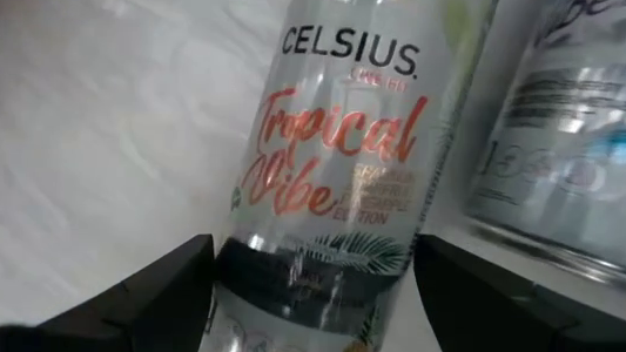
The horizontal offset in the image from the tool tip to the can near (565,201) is 6.6 centimeters right.
